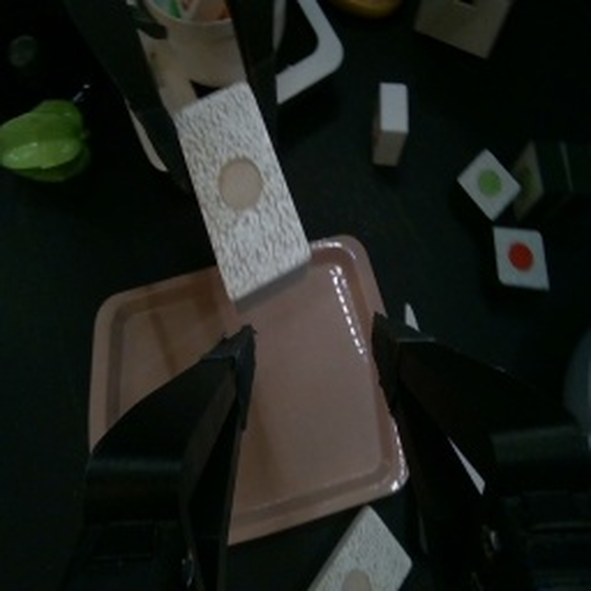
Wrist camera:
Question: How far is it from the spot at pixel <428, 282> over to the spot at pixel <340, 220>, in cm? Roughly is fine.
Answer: 8 cm

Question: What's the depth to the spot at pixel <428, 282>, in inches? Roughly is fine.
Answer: 11 in

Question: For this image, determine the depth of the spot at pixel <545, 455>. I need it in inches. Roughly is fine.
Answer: 3 in

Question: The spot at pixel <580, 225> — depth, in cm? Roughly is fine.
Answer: 30 cm

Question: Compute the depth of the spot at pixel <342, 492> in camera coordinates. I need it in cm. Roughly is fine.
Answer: 25 cm

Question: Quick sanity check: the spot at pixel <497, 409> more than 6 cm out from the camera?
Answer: yes

